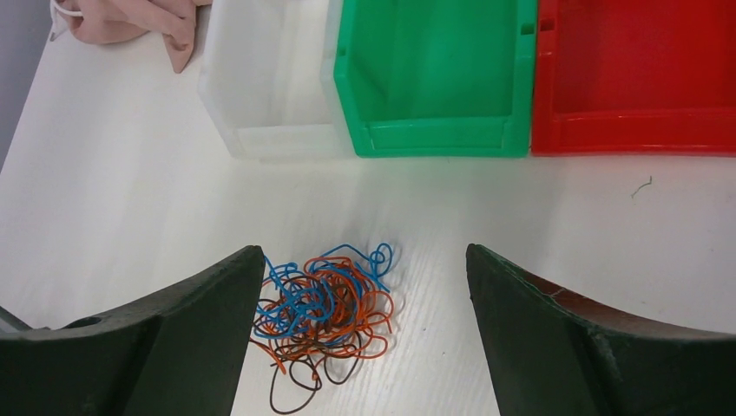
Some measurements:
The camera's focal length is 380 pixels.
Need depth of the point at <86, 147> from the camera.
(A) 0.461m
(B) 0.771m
A
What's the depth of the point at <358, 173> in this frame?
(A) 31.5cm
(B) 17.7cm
A
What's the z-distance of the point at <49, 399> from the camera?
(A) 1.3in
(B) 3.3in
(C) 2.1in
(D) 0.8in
C
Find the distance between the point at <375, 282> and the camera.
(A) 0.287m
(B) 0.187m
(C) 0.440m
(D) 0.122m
A
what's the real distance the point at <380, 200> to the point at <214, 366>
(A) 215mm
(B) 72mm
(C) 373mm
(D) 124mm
A
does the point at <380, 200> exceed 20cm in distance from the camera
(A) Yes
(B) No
A
